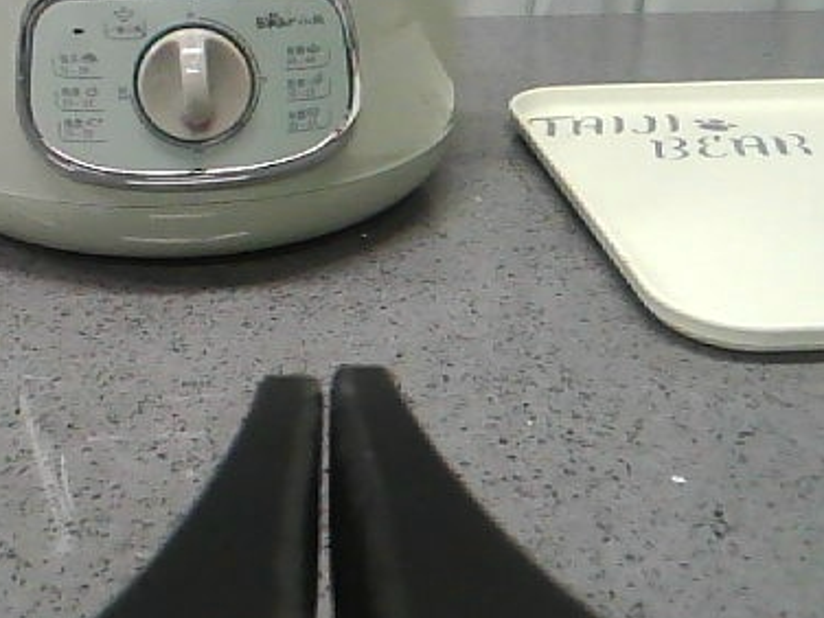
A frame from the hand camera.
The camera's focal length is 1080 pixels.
Will a move to the left bring the gripper farther from the cream-white tray near (820, 211)?
Answer: yes
Which way in the image, up or down, should the robot move the cream-white tray near (820, 211) to put it at the pot near (169, 58)?
Answer: up
Should the gripper move to the right or to the left in order to pull away from the pot near (169, 58)?
Answer: right
